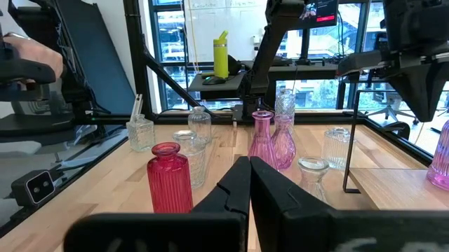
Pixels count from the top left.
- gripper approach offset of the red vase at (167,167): 14.3 cm
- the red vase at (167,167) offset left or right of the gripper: Left by 8.6 cm
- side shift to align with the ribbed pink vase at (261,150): Right by 4.2 cm
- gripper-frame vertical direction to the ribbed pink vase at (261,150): Down
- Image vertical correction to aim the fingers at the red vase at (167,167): Down
